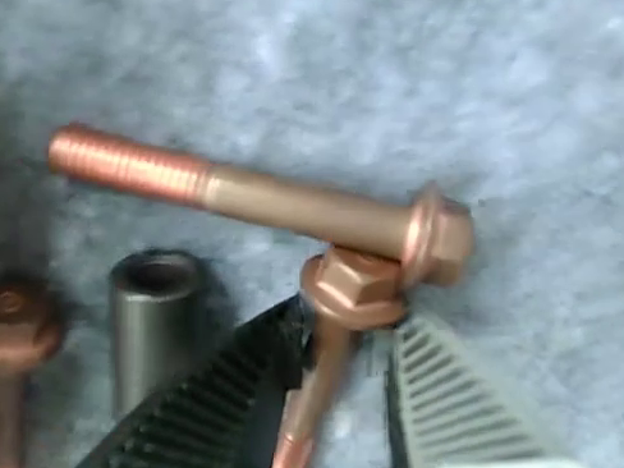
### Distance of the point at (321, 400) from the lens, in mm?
Looking through the camera, the point at (321, 400) is about 121 millimetres away.

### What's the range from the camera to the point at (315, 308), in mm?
The point at (315, 308) has a depth from the camera of 106 millimetres.

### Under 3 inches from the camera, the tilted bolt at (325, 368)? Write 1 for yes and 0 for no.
0

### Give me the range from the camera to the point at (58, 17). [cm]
The point at (58, 17) is at a depth of 9.5 centimetres.

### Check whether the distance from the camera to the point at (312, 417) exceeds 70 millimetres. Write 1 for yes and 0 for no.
1

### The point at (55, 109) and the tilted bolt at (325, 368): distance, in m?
The actual distance between the point at (55, 109) and the tilted bolt at (325, 368) is close to 0.069 metres.

